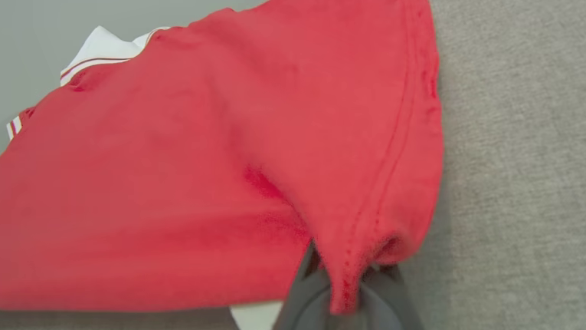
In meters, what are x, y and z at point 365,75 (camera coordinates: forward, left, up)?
(0.203, -0.039, 0.049)

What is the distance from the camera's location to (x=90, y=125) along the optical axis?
0.337 m

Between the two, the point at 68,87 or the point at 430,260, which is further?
the point at 68,87

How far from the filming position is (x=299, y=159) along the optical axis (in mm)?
167

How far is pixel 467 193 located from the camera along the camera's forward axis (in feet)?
0.445

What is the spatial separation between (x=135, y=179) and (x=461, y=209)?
0.195m

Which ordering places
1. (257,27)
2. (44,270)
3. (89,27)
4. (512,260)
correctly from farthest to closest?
(89,27), (257,27), (44,270), (512,260)

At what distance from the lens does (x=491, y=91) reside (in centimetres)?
16.2

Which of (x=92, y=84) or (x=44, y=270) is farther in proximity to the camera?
(x=92, y=84)

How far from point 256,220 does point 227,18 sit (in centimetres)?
22.7

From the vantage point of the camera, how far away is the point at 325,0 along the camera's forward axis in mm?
286

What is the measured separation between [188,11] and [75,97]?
1.291ft

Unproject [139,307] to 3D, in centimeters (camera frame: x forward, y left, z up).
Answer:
(17.5, 6.9, -6.5)

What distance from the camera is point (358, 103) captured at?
0.188 m

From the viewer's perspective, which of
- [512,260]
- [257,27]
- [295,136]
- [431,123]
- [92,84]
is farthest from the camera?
[92,84]

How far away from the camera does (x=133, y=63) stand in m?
0.397

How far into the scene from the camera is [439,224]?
0.133 meters

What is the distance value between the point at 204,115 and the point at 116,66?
0.199 m

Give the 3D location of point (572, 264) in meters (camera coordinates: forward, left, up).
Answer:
(0.104, -0.089, -0.031)

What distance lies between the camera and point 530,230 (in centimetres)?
11.6

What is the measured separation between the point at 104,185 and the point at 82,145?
7.7 centimetres

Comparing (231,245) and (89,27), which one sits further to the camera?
(89,27)
